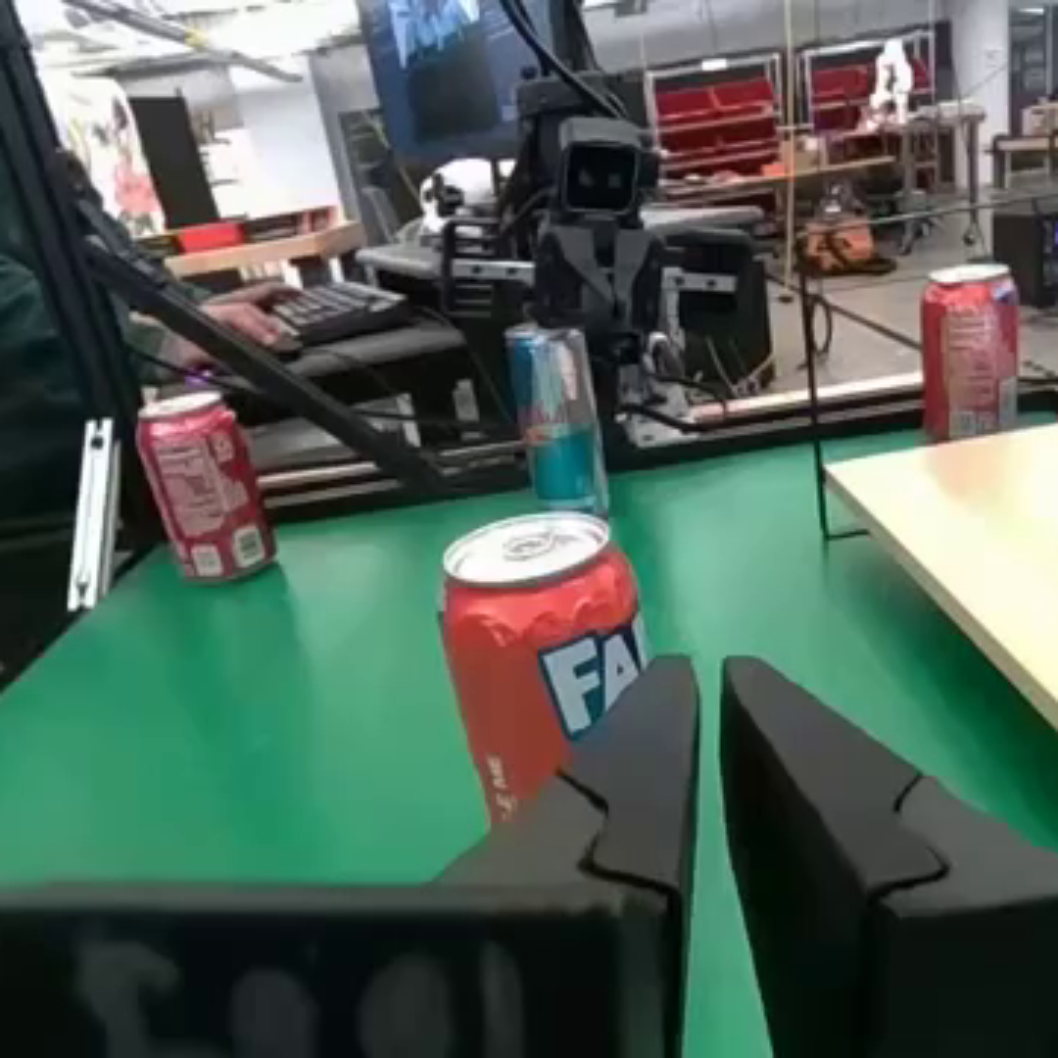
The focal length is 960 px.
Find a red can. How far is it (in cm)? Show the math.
Pixel: (539, 612)
Edge pixels: (453, 683), (641, 636)
Apparent size = sqrt((641 - 453)^2 + (683 - 636)^2) = 194 px
Real size: about 6.1 cm
Distance = focal length * real size / apparent size = 960 * 6.1 / 194 = 30.2 cm
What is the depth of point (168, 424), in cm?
61.3
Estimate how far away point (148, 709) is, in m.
0.51
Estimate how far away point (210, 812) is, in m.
0.41
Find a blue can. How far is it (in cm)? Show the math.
Pixel: (553, 386)
Edge pixels: (522, 425), (594, 413)
Apparent size = sqrt((594 - 522)^2 + (425 - 413)^2) = 73 px
Real size: about 5.0 cm
Distance = focal length * real size / apparent size = 960 * 5.0 / 73 = 65.8 cm
